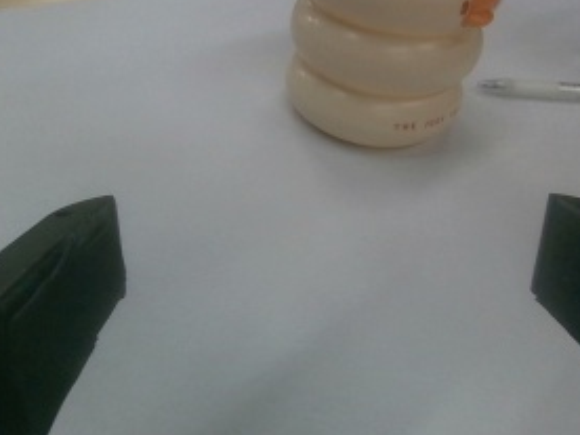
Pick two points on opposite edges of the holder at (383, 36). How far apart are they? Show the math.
Physical size ≈ 9.8 cm
Edges: (290, 30), (483, 44)
Size in the image = sqrt((483 - 290)^2 + (44 - 30)^2) = 194 px
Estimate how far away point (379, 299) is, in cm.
18.2
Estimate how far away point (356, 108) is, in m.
0.233
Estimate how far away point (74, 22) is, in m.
0.334
